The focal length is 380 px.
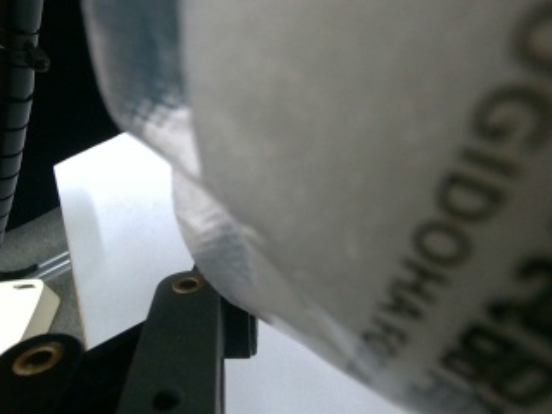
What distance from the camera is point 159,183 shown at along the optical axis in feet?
1.062

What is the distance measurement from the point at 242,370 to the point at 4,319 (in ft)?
3.659

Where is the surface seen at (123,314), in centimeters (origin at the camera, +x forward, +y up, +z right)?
(24.6, -7.1, -10.0)

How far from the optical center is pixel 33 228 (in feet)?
4.437

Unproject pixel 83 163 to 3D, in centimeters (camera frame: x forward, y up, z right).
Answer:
(36.7, 4.3, -18.8)

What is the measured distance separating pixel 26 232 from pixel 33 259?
156 millimetres

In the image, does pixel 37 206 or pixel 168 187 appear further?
pixel 37 206

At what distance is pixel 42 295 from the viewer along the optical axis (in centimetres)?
107.0

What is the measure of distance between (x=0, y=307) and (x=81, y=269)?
103.1cm

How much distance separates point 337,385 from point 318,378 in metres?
0.010

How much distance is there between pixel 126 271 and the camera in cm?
26.9

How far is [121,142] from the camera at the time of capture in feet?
1.237

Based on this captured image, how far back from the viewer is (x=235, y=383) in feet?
0.662

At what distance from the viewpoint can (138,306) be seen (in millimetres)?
247

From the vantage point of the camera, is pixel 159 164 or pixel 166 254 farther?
pixel 159 164

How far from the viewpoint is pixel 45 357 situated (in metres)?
0.068

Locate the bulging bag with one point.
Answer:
(363,173)

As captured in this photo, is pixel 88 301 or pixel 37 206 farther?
pixel 37 206
